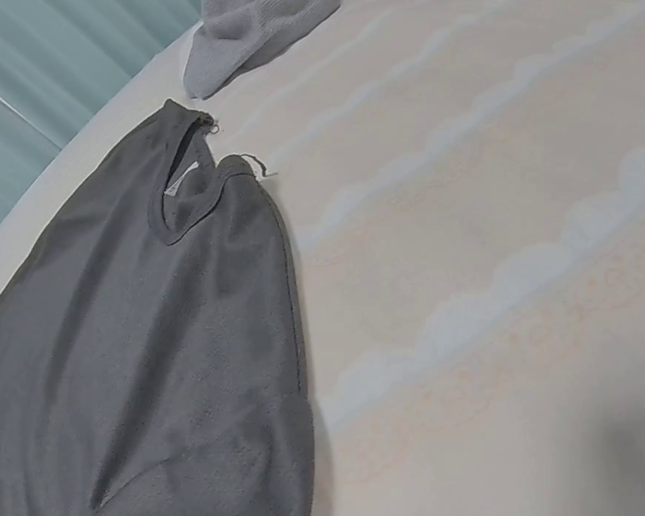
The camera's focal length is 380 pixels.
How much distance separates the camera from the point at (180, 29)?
132.6 cm
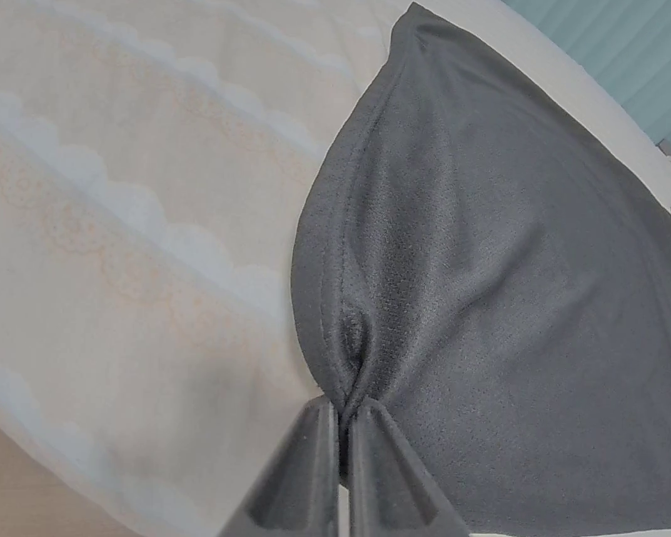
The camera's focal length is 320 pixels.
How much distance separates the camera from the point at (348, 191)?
14.5 cm
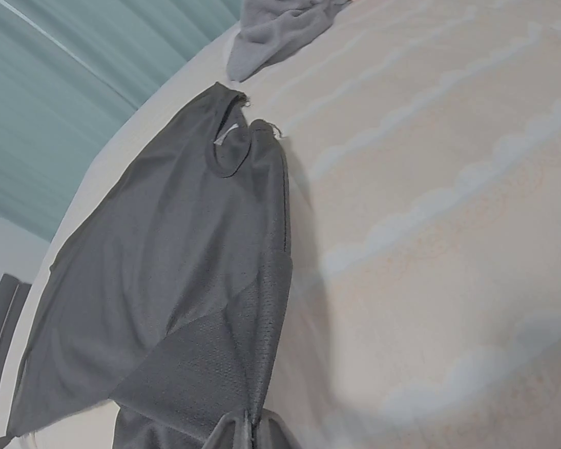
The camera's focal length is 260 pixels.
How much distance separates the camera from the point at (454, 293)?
10.1 cm
